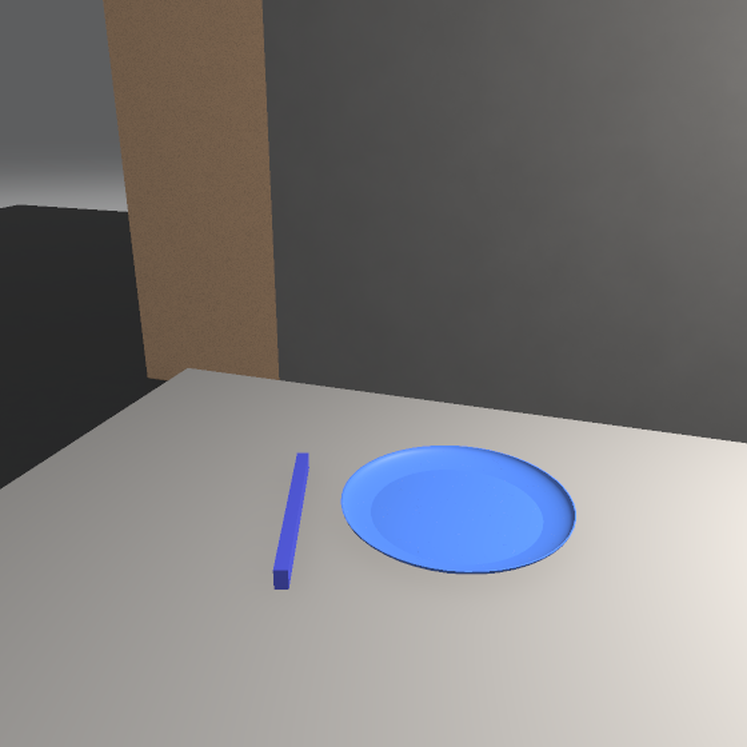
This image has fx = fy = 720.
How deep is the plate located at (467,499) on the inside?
Approximately 0.4 inches
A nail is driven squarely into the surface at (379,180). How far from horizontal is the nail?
Approximately 0°
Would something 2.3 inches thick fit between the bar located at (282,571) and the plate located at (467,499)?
No
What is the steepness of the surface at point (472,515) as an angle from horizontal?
Approximately 0°
